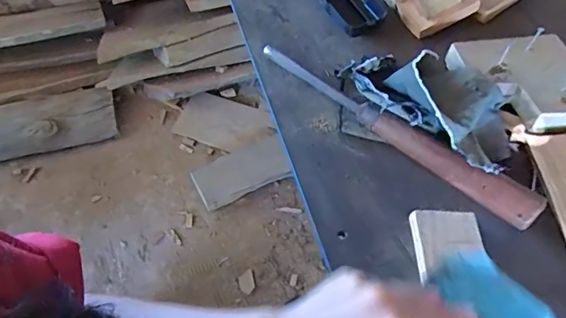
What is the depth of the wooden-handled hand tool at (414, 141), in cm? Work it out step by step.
Edge pixels: (264, 54), (542, 211)
Actual span across the view ≈ 30.0 cm
Span in pixels = sqrt((542 - 264)^2 + (211 - 54)^2) = 319 px
Focal length ≈ 440 px
Depth = focal length * actual span / span in pixels = 440 * 30.0 / 319 = 41.4 cm
